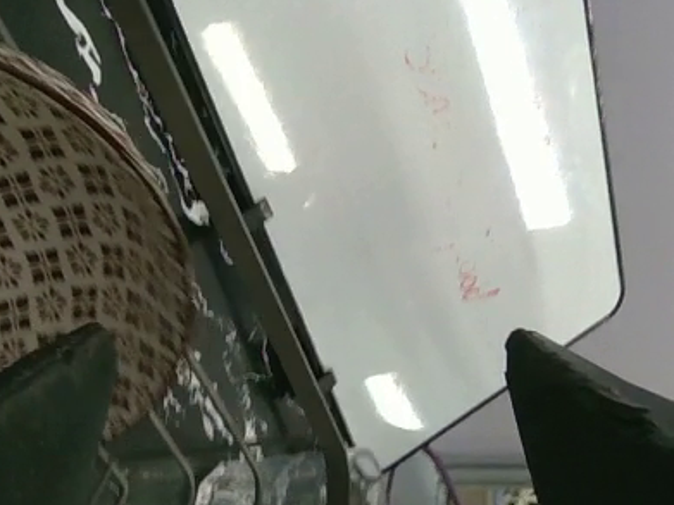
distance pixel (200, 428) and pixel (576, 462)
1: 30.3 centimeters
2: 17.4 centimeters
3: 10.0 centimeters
1

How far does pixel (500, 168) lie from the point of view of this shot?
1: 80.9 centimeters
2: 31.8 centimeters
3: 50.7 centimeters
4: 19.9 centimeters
3

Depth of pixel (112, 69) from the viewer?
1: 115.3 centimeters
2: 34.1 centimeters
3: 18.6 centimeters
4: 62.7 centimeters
2

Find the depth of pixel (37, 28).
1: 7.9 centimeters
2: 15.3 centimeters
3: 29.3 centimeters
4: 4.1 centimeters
3

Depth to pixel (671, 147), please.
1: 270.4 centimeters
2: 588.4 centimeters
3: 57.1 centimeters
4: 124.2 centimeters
3

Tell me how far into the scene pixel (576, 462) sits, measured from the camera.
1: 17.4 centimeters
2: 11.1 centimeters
2

